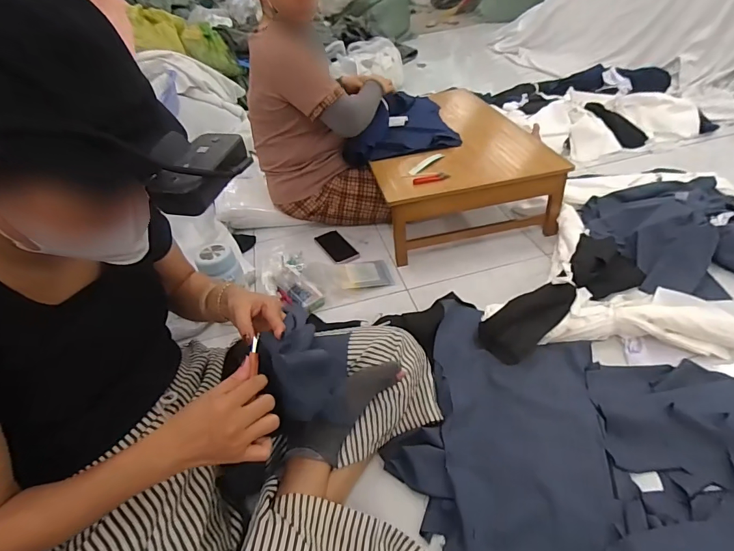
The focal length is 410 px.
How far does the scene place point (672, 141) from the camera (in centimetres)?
148.7

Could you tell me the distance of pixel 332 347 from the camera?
747 millimetres

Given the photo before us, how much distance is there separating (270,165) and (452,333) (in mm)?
756

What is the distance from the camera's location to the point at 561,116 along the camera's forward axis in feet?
5.007

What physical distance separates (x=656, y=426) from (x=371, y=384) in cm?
48.9

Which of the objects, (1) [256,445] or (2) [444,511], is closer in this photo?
(1) [256,445]

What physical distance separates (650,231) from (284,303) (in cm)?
92.1

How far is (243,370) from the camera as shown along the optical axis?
1.576ft

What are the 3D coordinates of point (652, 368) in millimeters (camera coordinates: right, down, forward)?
(556, 180, 796)

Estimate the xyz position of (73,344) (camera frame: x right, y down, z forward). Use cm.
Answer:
(-36.5, 8.6, 51.0)

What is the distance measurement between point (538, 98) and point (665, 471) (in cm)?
169.1

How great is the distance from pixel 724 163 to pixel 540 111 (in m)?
0.620

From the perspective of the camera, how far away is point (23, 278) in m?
0.446

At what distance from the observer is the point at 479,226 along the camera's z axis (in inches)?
49.89

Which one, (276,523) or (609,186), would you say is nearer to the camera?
(276,523)

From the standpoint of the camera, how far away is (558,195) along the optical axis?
1100 mm

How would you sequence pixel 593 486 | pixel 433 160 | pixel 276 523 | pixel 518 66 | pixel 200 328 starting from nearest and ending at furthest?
pixel 276 523 → pixel 593 486 → pixel 200 328 → pixel 433 160 → pixel 518 66

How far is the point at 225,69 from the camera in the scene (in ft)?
7.483

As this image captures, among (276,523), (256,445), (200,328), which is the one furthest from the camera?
(200,328)

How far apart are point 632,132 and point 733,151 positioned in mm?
321

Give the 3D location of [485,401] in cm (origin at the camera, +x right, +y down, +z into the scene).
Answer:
(21.7, 23.1, 75.2)

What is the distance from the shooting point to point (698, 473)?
640 mm

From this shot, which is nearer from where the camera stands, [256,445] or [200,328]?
[256,445]
